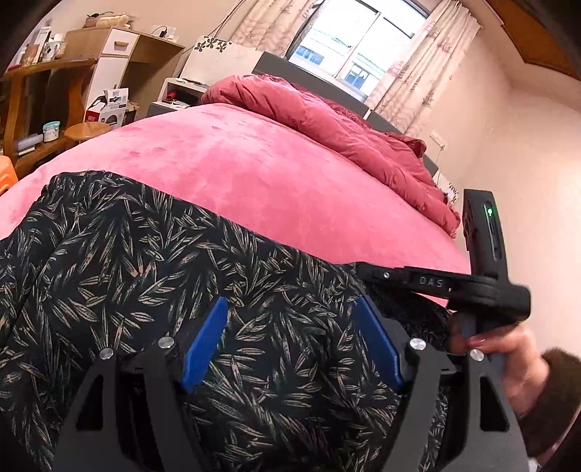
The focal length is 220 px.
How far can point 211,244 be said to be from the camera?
123 mm

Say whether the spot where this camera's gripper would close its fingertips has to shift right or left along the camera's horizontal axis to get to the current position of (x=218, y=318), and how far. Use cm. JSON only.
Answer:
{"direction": "left", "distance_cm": 3.2}

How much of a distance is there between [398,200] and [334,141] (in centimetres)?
37.4

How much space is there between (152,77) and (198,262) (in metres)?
2.020

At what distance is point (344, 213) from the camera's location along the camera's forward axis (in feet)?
1.098

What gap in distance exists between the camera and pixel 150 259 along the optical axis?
0.099 meters

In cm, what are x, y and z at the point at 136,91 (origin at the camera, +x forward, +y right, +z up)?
(119.6, -126.5, 126.4)

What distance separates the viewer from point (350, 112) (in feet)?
4.558

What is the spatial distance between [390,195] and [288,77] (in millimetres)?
1167

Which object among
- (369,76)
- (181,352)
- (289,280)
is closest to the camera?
(181,352)

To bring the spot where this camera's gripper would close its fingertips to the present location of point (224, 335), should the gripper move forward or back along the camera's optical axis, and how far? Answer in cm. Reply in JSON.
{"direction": "back", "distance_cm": 3.0}

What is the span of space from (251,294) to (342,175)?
518 millimetres

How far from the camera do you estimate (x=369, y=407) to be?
0.102 meters

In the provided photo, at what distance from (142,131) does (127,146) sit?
6.6 centimetres

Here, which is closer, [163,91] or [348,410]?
[348,410]

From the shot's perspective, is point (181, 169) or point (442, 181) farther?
point (442, 181)

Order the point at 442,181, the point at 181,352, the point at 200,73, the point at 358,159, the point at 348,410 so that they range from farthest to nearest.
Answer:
the point at 442,181
the point at 200,73
the point at 358,159
the point at 348,410
the point at 181,352

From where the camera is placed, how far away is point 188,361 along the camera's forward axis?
0.063 meters

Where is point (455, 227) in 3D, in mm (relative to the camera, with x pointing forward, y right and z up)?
(1197, 1121, 110)

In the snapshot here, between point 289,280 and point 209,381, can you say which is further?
point 289,280

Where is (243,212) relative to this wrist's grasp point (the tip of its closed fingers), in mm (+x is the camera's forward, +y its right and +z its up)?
(71, -41, 64)

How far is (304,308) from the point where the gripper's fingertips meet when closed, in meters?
0.014

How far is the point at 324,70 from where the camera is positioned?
1.402 meters

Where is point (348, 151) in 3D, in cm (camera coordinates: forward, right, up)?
(92.0, 26.9, 41.5)

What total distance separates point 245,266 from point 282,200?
0.147 meters

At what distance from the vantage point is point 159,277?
9.6cm

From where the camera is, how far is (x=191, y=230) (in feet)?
0.397
